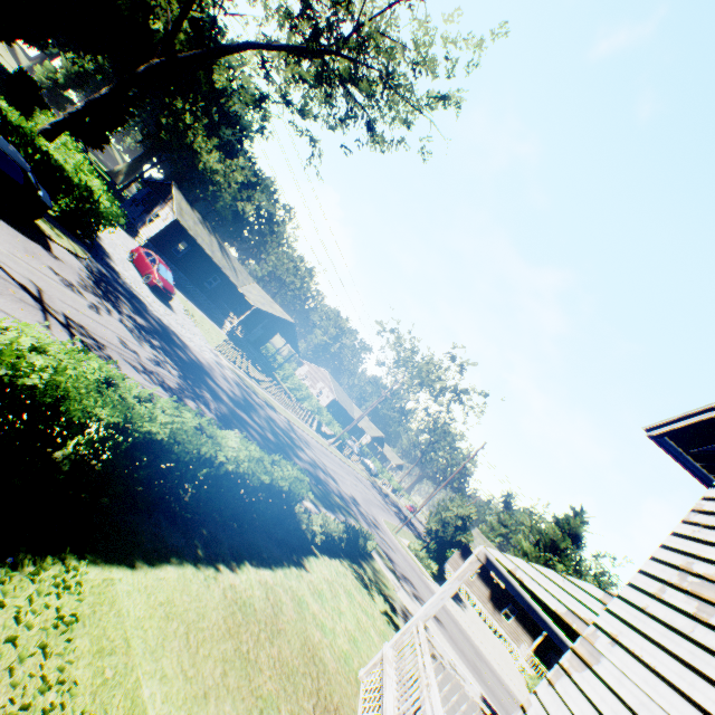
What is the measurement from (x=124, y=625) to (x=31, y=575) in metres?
1.36

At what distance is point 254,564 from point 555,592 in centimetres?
651

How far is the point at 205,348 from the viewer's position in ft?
76.7

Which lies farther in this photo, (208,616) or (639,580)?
(208,616)

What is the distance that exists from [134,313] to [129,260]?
10.9m

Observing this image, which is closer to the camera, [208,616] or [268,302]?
[208,616]

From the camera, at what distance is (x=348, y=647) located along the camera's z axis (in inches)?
373

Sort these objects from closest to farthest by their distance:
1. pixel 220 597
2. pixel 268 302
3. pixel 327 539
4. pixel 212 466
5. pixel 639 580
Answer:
1. pixel 639 580
2. pixel 220 597
3. pixel 212 466
4. pixel 327 539
5. pixel 268 302

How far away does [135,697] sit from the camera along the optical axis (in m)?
4.24

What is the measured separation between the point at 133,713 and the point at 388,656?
20.3 ft

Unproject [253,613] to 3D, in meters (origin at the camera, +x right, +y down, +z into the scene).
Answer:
(-2.11, 5.19, 7.23)

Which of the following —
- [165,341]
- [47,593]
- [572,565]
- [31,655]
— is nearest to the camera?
[31,655]

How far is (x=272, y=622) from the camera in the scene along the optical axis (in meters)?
7.53

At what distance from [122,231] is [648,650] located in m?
40.0

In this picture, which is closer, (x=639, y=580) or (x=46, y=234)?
(x=639, y=580)

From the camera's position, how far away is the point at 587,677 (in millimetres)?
4191

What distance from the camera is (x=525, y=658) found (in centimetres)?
3284

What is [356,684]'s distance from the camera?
8.50 m

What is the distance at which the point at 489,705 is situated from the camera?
27.9 feet

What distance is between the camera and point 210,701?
197 inches

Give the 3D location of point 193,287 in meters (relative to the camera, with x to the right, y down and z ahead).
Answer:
(-17.90, -7.64, 39.09)

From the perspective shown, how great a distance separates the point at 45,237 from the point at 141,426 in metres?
13.2

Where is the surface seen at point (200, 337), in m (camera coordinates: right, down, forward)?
(-11.06, -1.38, 25.19)
